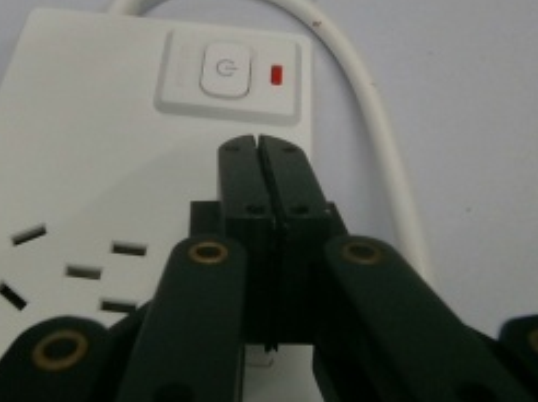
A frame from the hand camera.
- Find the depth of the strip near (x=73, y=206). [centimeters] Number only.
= 11
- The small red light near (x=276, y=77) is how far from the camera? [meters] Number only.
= 0.13
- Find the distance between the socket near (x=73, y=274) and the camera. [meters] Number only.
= 0.11
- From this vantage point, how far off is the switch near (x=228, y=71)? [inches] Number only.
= 5
